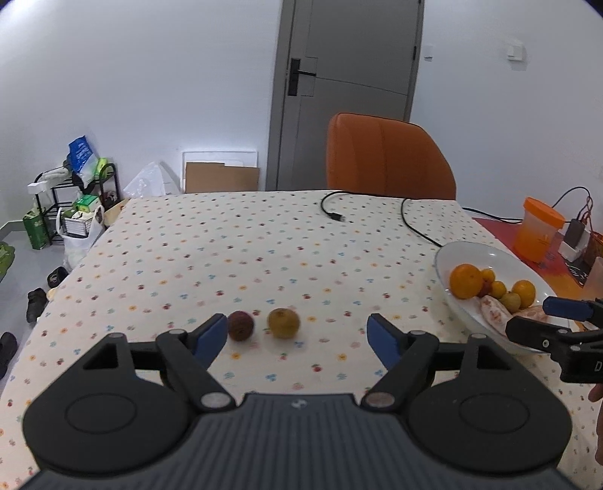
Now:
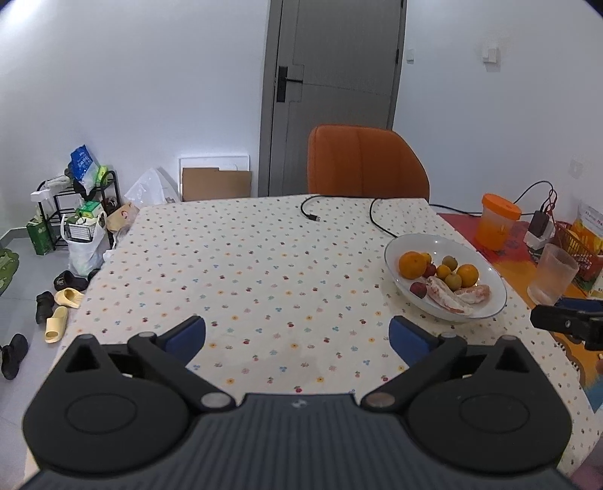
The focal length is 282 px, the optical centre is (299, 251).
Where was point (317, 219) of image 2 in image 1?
[342, 219]
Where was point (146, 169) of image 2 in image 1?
[147, 162]
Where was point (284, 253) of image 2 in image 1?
[303, 261]
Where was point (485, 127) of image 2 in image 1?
[509, 129]
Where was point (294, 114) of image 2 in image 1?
[306, 109]
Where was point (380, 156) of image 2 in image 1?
[404, 152]
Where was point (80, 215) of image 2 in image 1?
[76, 209]
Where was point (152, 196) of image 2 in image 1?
[152, 191]
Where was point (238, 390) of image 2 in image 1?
hidden
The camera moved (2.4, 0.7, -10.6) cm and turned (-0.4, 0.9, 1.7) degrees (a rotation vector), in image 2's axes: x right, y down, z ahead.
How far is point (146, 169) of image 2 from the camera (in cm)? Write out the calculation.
Same point in image 1: (147, 162)
Lens distortion: too large to triangulate
Depth by eye ≈ 161.4 cm
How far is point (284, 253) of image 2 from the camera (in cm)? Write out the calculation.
Same point in image 1: (303, 261)
Lens distortion: small
With the camera's turn undone = (303, 261) rotated by (0.4, -0.9, -1.7) degrees = (299, 259)
Parallax in x = 299 - 284 = 15 px
Pixels from centre = 299 - 299 = 0 px
Depth = (focal length · move right - pixels from centre · move ahead) / parallax = (282 · 2.4 - 0 · (-10.6)) / 15 = (676.8 - 0) / 15 = 676.8 / 15 = 45.1 cm
